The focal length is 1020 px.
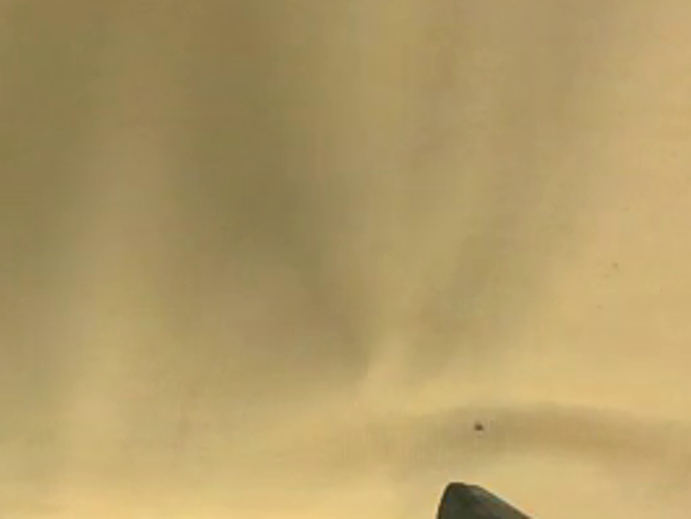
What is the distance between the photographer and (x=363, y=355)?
0.538ft

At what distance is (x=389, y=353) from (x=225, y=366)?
0.088 ft

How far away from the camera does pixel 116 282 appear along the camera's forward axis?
141mm

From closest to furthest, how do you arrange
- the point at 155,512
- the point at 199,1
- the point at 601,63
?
the point at 199,1 < the point at 601,63 < the point at 155,512

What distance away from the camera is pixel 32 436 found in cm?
15.2

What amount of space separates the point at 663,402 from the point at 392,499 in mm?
52

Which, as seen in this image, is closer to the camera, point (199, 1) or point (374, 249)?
point (199, 1)

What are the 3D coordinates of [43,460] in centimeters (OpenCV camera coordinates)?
(-4.8, 3.2, 15.6)

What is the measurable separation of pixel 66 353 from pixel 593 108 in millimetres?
81

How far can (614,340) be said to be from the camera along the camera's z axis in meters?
0.180

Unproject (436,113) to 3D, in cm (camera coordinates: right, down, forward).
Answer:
(1.1, -1.9, 14.1)

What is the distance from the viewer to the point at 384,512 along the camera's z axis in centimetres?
18.9

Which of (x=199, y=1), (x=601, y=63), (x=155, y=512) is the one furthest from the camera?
(x=155, y=512)

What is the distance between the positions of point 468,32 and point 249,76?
0.028 metres

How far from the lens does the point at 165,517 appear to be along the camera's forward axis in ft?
0.562

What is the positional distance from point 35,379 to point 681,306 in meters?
0.106

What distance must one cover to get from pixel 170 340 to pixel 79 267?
20 mm

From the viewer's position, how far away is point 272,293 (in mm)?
150

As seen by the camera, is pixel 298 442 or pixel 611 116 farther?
pixel 298 442

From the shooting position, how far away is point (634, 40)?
14.5 centimetres

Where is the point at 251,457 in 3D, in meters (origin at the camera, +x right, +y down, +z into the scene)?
(-0.016, 0.033, 0.170)

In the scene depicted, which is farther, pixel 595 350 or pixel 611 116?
pixel 595 350

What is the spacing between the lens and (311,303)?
15.4 centimetres
